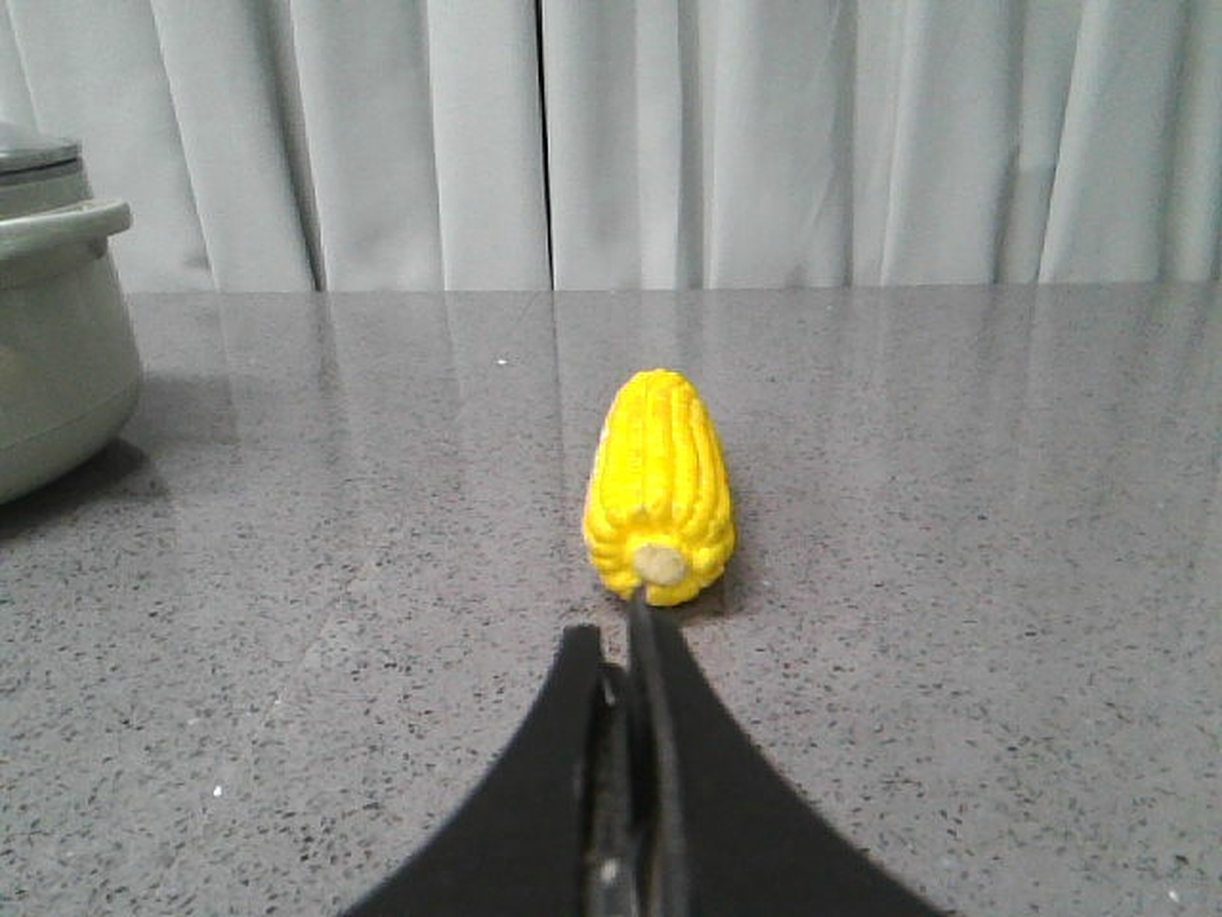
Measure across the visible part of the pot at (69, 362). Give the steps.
Real size ≈ 14.1 cm
Edges: (70, 142), (70, 469)
Apparent size = 469 − 142 = 327 px
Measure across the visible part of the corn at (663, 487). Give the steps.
Real size ≈ 4.8 cm
Edges: (589, 487), (728, 487)
Apparent size = 728 − 589 = 139 px
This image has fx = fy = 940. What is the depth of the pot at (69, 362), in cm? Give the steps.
Depth = focal length × real size ÷ apparent size = 940 × 14.1 ÷ 327 = 40.5 cm
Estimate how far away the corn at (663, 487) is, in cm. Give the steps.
Depth = focal length × real size ÷ apparent size = 940 × 4.8 ÷ 139 = 32.5 cm
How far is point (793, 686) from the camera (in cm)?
27.7
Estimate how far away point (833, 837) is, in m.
0.070
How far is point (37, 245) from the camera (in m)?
0.349
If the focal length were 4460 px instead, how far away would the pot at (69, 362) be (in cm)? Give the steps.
Depth = focal length × real size ÷ apparent size = 4460 × 14.1 ÷ 327 = 192.3 cm
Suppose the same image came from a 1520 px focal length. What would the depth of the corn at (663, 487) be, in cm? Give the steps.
Depth = focal length × real size ÷ apparent size = 1520 × 4.8 ÷ 139 = 52.5 cm
